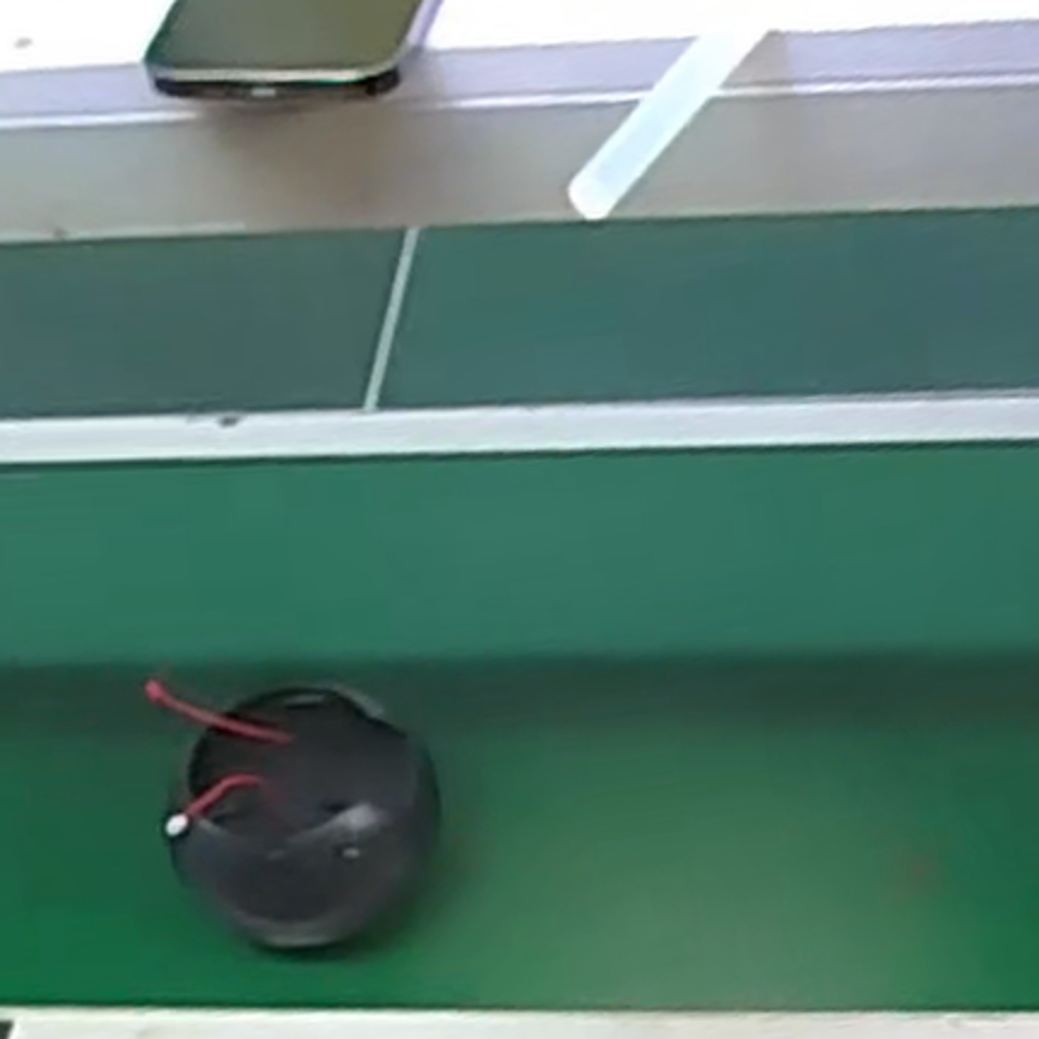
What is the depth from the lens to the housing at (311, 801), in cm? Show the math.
Opposite edges: (162, 820), (441, 820)
True size across the line of sight: about 13.8 cm
Size in the image = 441 - 162 = 279 px
Focal length: about 1750 px
Distance from the camera = focal length * true size / size in the image = 1750 * 13.8 / 279 = 86.6 cm
